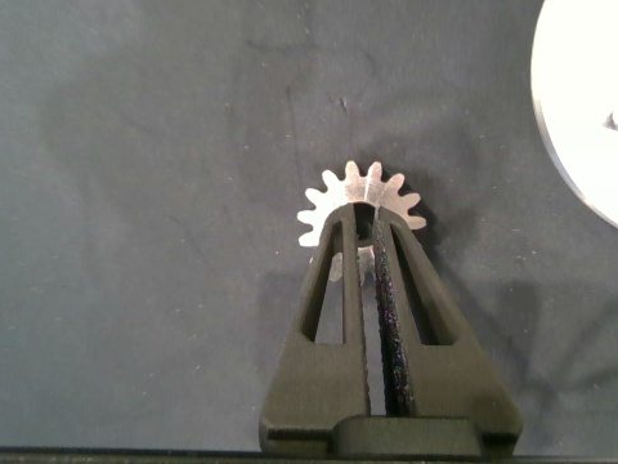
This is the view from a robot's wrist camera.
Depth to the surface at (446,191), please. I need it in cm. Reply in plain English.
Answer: The surface at (446,191) is at a depth of 15.6 centimetres.
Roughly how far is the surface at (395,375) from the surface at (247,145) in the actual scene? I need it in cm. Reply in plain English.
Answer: The actual distance between the surface at (395,375) and the surface at (247,145) is close to 11.2 centimetres.
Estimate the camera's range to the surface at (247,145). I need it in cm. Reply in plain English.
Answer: As far as I can tell, the surface at (247,145) is 16.4 centimetres from the camera.
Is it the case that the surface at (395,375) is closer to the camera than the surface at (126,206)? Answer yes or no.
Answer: Yes.
